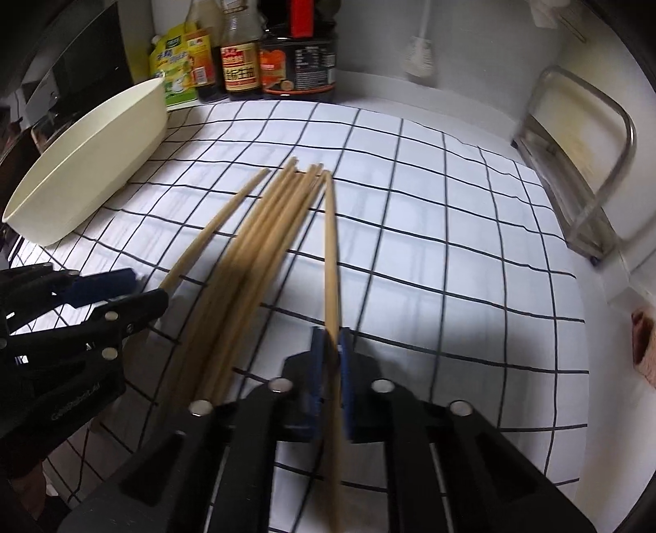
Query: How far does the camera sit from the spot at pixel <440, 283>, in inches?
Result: The spot at pixel <440, 283> appears at a camera distance of 5.8 in.
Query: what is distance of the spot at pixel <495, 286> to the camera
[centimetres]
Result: From the lens, the spot at pixel <495, 286> is about 14.3 cm away.
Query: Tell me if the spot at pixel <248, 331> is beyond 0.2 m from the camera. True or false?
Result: false
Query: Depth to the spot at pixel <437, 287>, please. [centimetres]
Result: The spot at pixel <437, 287> appears at a camera distance of 14.5 cm.
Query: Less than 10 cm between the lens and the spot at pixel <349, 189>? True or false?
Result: false
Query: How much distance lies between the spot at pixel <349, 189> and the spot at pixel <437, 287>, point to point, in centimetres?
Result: The spot at pixel <349, 189> and the spot at pixel <437, 287> are 9.8 cm apart.
